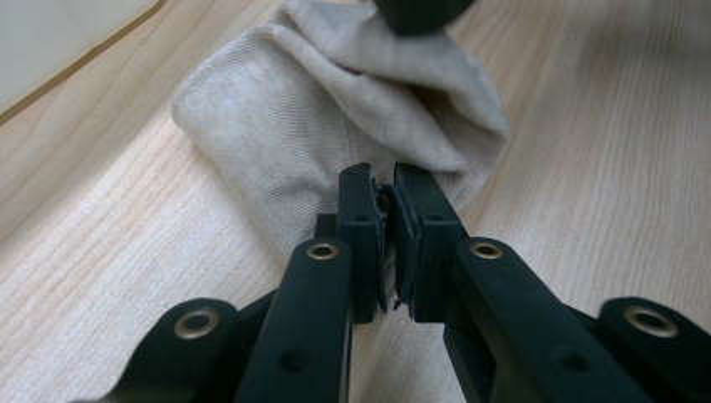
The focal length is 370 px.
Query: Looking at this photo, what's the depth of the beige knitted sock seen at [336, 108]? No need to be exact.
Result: 4 inches
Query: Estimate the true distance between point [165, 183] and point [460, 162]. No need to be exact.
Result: 4 inches
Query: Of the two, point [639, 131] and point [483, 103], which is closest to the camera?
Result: point [483, 103]
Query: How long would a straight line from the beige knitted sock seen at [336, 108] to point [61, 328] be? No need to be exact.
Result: 4 inches
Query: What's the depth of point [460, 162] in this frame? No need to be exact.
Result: 4 inches
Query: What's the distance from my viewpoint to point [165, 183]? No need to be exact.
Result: 5 inches
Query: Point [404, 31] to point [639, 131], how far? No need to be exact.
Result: 5 inches
